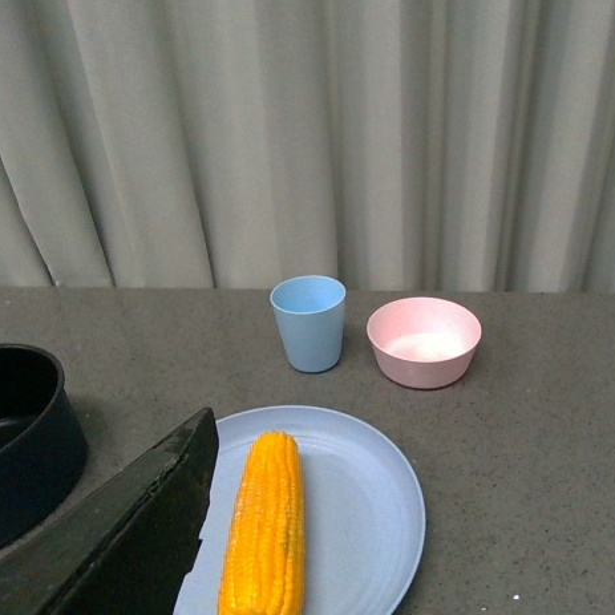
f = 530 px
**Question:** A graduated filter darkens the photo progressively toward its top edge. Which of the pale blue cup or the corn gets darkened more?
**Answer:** the pale blue cup

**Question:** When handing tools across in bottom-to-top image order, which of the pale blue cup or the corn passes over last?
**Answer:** the pale blue cup

